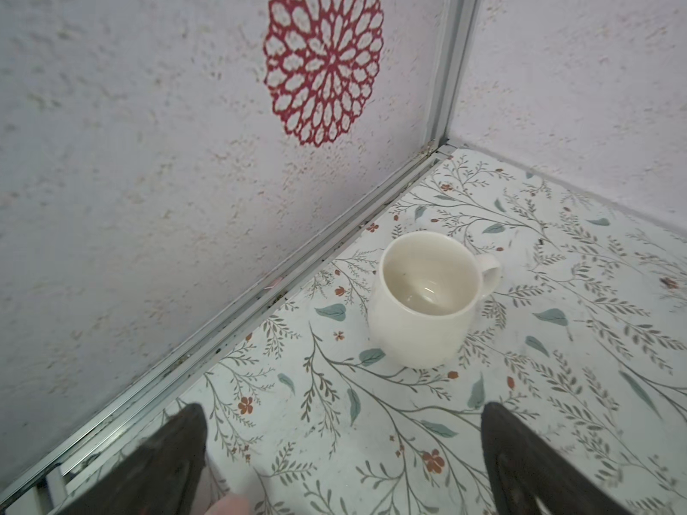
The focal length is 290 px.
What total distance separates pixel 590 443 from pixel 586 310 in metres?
0.12

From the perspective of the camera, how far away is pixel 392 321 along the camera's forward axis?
0.743ft

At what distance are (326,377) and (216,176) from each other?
0.20 meters

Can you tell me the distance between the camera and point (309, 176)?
35.7cm

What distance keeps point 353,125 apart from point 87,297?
32.0 cm

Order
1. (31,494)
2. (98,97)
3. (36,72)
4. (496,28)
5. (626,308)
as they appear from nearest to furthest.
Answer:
(36,72)
(98,97)
(31,494)
(626,308)
(496,28)

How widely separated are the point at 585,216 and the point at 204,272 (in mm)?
466

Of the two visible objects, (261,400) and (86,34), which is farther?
(261,400)

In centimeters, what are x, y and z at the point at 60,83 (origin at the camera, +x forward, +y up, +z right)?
(17.2, 9.7, -16.8)

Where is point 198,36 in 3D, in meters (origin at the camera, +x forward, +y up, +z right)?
(0.210, 0.151, -0.106)

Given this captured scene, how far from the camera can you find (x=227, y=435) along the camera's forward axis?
0.24 meters

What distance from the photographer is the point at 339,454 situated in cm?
22.8

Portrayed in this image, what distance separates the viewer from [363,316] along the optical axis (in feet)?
0.97

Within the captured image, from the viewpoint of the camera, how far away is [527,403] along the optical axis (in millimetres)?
242

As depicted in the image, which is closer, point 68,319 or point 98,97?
point 98,97

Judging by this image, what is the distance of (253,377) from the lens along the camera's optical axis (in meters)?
0.27

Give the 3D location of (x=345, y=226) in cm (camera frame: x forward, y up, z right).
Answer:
(42.2, 4.3, 0.3)

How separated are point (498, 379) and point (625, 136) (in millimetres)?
341

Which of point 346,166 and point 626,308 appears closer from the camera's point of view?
point 626,308

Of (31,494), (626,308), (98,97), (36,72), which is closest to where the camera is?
(36,72)

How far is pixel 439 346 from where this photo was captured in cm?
22.5

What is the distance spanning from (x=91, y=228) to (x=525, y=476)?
287 mm

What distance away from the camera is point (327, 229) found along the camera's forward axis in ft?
1.38
